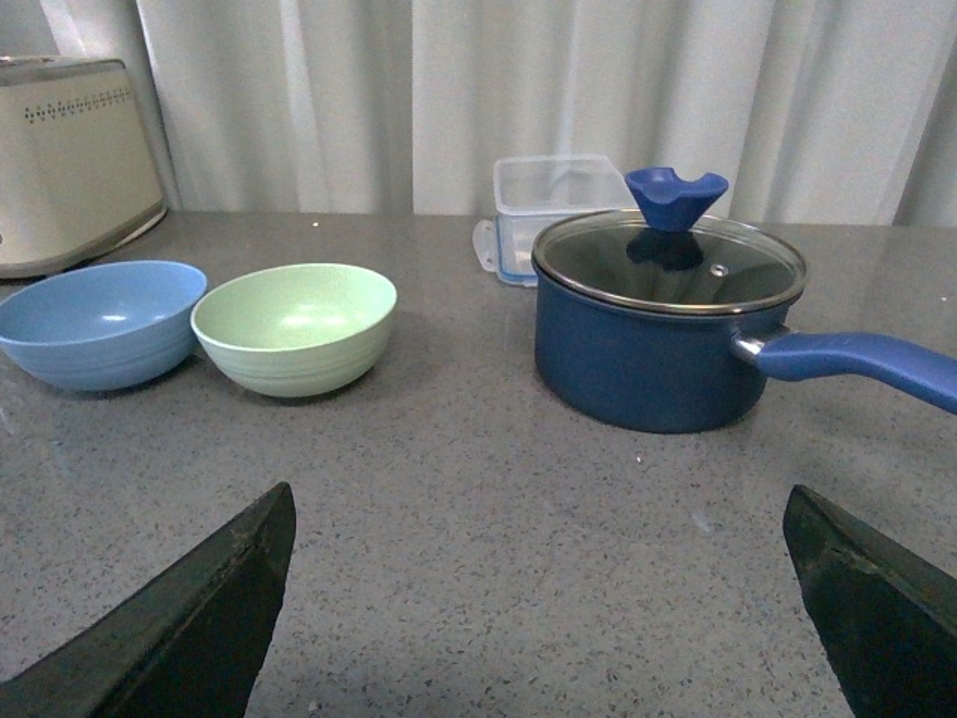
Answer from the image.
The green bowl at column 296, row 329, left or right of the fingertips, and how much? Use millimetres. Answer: left by 146 millimetres
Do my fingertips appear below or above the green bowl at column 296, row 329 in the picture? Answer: below
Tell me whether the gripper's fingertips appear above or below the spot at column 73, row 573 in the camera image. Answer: above
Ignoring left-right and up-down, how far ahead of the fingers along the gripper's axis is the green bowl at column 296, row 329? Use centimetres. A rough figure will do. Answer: approx. 33 centimetres
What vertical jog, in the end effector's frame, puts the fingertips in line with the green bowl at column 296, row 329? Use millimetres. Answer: down by 131 millimetres
